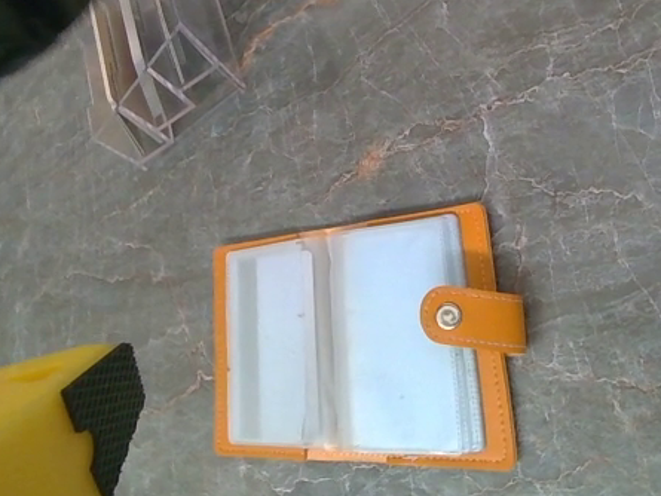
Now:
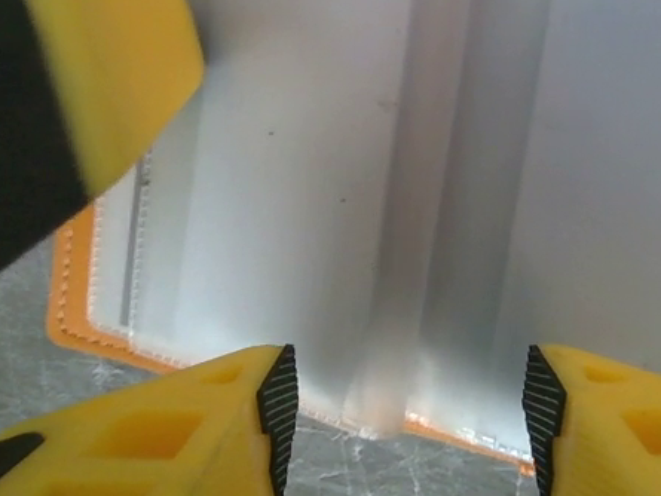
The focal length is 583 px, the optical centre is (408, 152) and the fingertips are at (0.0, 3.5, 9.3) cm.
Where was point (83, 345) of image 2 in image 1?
[230, 453]
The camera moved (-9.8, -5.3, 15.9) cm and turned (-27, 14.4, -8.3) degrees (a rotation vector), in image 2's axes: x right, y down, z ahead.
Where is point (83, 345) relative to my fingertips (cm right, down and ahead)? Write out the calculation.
Match in image 1: (230, 453)
Lens distortion: small
Corrected for the turn = (230, 453) rotated by (27, -14.4, 8.3) degrees = (59, 132)
Parallax in y = 132 - 345 = -213 px
Pixels from centre = 132 - 152 = -20 px
Depth = (focal length * move down - pixels from centre * move ahead) / parallax = (583 * (-5.3) - (-20) * 15.9) / (-213) = (-3089.9 - (-318)) / (-213) = -2771.9 / (-213) = 13.0 cm
Right of the camera = (x - centre x) * depth / focal length = (83 - 408) * 13.0 / 583 = -7.2 cm
Down from the camera = (y - centre y) * depth / focal length = (345 - 152) * 13.0 / 583 = 4.3 cm
From the fingertips = (right, down, depth) - fingertips = (-7.2, 4.3, 13.0) - (0.0, 3.5, 9.3) = (-7.2, 0.8, 3.7) cm
Between the fingers? no
